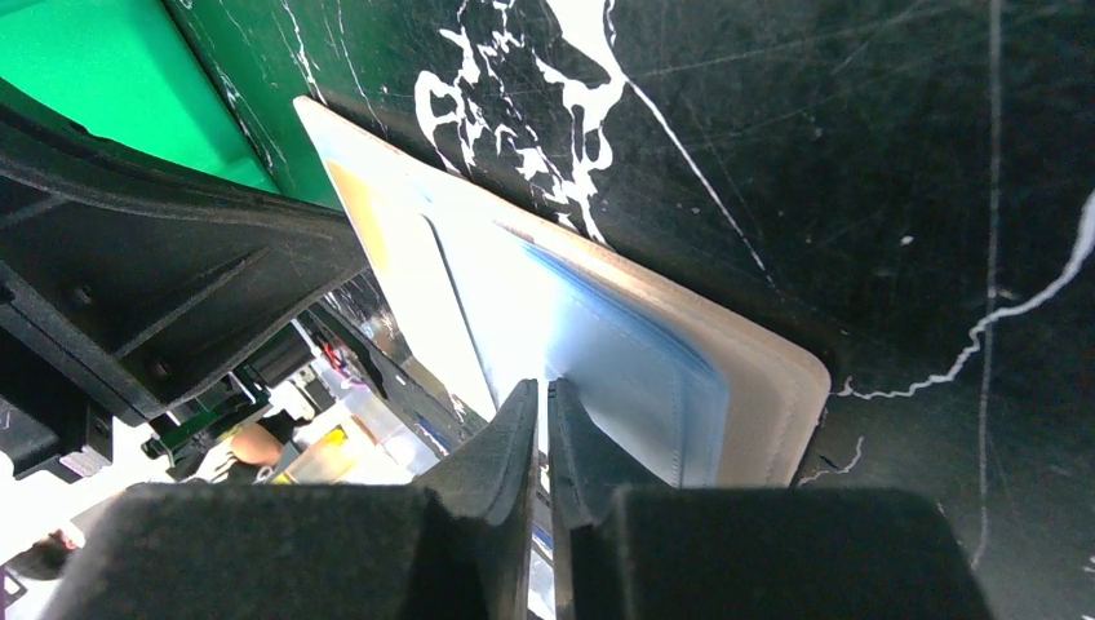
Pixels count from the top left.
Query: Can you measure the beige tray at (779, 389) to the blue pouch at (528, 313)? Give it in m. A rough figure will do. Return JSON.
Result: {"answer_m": 0.06}
